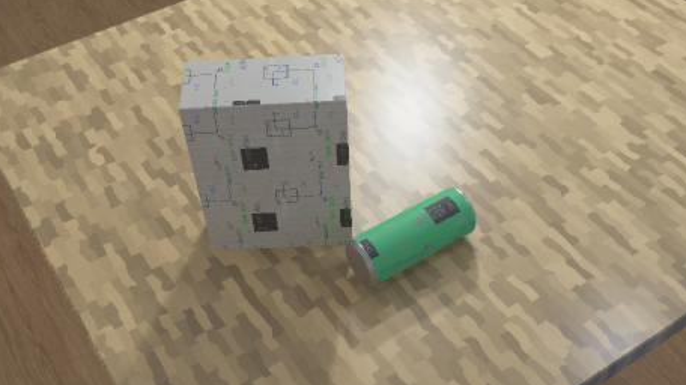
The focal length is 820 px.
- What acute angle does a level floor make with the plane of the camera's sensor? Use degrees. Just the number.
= 44
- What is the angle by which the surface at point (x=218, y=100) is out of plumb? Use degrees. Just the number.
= 88
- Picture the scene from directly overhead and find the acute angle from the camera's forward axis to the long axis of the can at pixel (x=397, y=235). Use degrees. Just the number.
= 59
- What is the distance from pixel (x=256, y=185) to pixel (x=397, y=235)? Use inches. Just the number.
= 5.8
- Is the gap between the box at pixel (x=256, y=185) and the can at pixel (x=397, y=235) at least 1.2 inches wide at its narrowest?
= no
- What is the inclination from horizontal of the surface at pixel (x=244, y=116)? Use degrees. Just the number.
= 90
